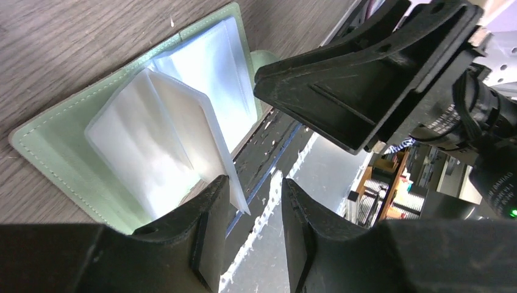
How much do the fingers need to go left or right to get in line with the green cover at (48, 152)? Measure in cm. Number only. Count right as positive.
-9.6
